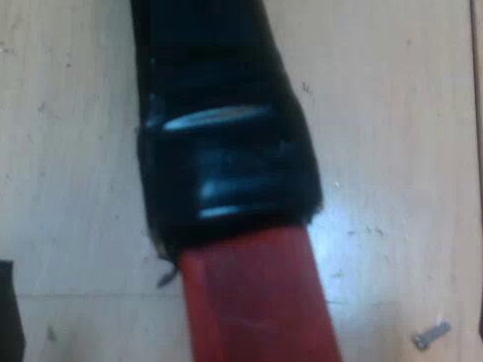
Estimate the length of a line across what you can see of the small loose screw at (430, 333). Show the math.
Physical span ≈ 1.3 cm
Endpoints: (415, 345), (446, 322)
Span in pixels = sqrt((446 - 415)^2 + (345 - 322)^2) = 39 px
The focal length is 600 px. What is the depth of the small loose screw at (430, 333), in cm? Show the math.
Depth = focal length * physical span / span in pixels = 600 * 1.3 / 39 = 20.0 cm
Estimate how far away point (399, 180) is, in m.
0.214
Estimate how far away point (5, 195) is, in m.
0.221
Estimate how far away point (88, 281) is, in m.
0.211
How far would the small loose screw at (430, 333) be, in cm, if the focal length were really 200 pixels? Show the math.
Depth = focal length * physical span / span in pixels = 200 * 1.3 / 39 = 6.7 cm
